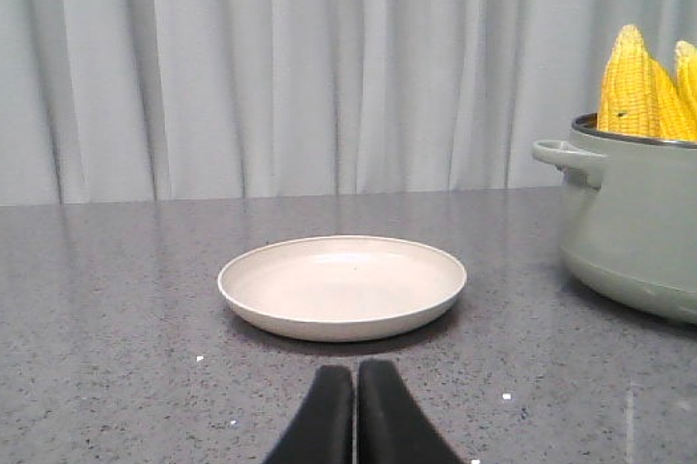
### What's the distance between the gripper's fingertips and the pale plate?
43.1 cm

